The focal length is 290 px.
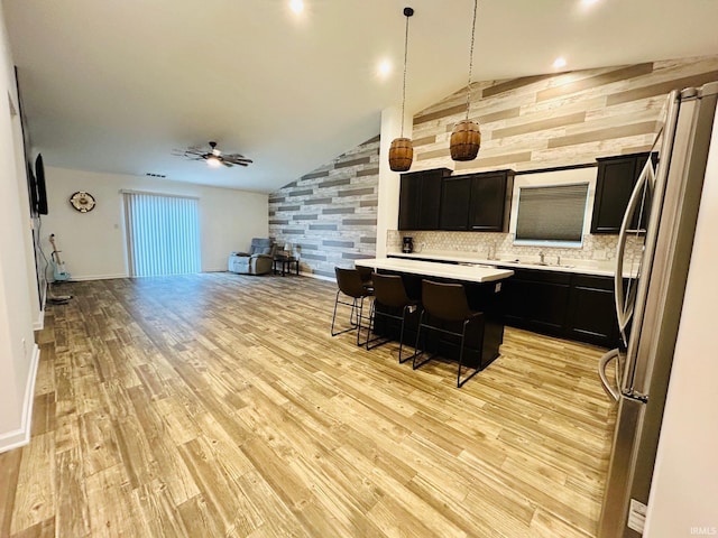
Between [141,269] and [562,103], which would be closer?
[562,103]

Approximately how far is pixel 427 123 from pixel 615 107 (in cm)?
257

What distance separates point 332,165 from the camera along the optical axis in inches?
276

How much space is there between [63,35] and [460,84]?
16.3ft

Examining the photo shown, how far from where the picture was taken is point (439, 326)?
113 inches

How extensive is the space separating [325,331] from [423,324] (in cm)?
132

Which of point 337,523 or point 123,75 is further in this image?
point 123,75

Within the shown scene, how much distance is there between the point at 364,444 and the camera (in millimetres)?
1713

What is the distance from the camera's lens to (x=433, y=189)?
485 cm

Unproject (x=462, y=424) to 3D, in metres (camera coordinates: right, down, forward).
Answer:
(0.70, 1.04, 1.92)

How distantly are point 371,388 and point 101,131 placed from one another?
5.98m

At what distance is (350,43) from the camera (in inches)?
134

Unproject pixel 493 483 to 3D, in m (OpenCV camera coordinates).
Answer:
(0.69, 1.10, 1.47)

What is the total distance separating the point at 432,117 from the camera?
16.6 feet

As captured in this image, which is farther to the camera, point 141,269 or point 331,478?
point 141,269

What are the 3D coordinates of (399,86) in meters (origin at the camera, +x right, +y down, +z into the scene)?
(0.63, -2.79, 4.38)

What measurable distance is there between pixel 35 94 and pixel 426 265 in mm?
5479

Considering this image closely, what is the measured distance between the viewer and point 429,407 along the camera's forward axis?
2096mm

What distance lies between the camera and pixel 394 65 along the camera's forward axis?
3.86 metres

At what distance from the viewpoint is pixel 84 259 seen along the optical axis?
6418mm

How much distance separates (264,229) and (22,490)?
27.9 ft

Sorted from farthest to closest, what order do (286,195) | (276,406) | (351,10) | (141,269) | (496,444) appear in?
1. (286,195)
2. (141,269)
3. (351,10)
4. (276,406)
5. (496,444)

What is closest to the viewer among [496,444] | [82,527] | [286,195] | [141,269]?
[82,527]
